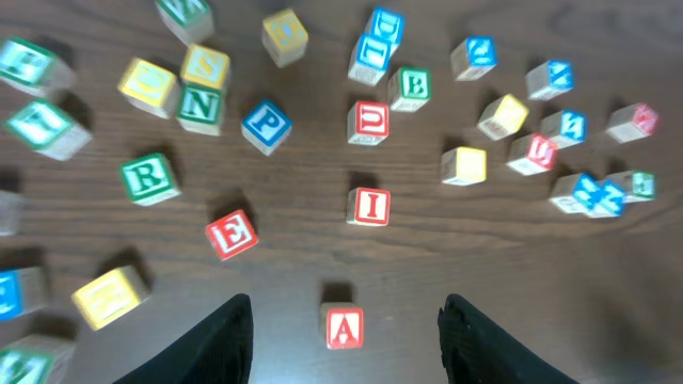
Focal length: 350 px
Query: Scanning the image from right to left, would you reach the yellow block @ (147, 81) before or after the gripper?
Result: After.
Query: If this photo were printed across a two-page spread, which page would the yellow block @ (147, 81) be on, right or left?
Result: Left.
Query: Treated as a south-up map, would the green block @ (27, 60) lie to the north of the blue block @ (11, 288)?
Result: No.
